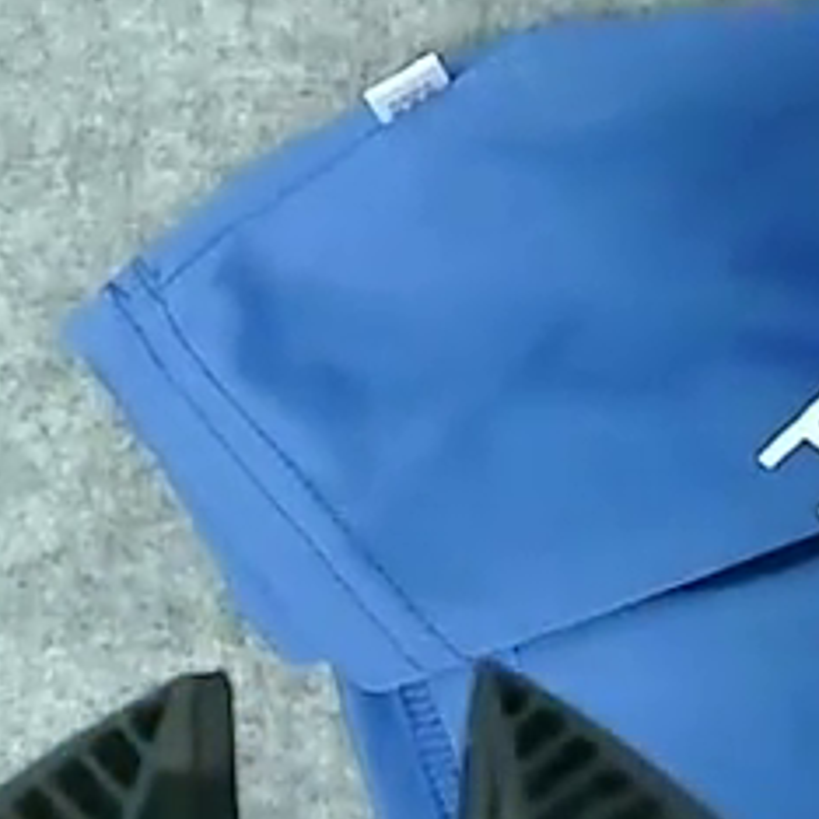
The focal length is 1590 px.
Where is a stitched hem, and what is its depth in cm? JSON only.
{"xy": [264, 498], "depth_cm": 26.3}
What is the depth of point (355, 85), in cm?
26.0
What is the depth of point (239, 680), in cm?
26.5
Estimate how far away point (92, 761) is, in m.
0.12
